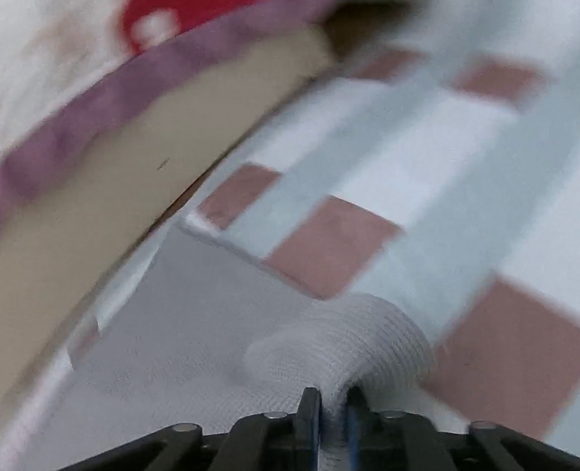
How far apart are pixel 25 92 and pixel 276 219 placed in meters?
0.233

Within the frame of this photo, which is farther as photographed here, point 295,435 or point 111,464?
point 295,435

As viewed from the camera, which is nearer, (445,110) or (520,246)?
(520,246)

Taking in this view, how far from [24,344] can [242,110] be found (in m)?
0.323

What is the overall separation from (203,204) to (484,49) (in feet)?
0.990

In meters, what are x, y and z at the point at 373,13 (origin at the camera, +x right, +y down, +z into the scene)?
(0.107, -0.315, 0.516)

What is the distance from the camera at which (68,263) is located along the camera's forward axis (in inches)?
14.12

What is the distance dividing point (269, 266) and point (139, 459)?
0.666 ft

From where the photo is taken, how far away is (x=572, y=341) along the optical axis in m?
0.149

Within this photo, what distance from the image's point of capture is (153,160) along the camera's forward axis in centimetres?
37.8

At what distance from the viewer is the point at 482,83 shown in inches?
11.96

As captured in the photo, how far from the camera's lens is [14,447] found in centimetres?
30.8

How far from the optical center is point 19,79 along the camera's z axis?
266mm

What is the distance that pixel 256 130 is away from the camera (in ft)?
1.380

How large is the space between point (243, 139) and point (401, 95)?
0.540ft

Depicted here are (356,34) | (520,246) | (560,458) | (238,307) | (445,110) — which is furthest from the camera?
(356,34)

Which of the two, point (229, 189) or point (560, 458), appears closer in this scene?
point (560, 458)

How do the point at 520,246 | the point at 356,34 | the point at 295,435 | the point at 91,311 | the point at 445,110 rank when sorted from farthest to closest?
1. the point at 356,34
2. the point at 91,311
3. the point at 445,110
4. the point at 520,246
5. the point at 295,435

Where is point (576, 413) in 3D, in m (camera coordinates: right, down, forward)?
(0.116, 0.068, 0.128)

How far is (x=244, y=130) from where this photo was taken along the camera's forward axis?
0.424 m

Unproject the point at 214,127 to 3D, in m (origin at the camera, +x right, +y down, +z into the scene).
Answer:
(-0.076, -0.109, 0.403)

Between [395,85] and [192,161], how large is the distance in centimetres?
20.5

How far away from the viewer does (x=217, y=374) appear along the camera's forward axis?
210 mm
